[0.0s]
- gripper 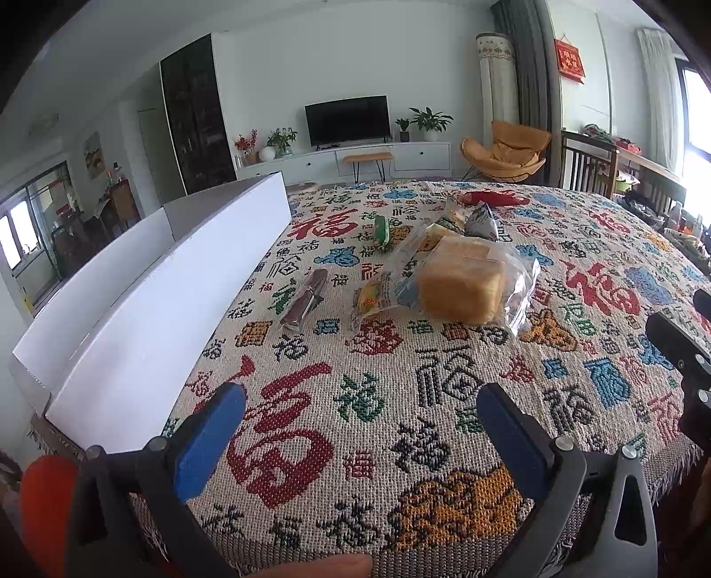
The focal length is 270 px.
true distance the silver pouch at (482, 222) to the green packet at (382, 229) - 140 mm
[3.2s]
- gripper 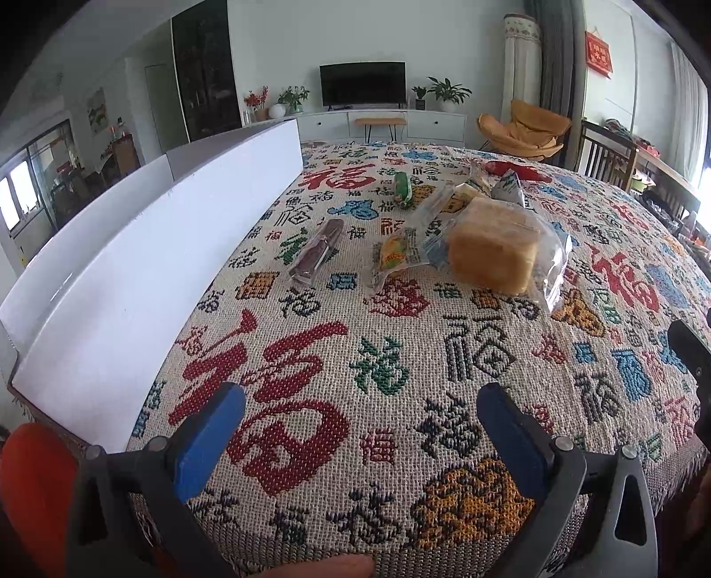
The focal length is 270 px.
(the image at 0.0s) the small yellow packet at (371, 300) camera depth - 227 mm
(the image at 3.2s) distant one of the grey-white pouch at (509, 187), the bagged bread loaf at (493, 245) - the grey-white pouch
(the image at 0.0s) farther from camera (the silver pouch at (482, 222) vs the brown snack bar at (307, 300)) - the silver pouch
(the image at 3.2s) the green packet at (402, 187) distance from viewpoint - 307 mm
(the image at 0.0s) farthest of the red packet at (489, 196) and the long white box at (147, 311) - the red packet
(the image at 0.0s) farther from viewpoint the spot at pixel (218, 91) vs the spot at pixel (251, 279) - the spot at pixel (218, 91)
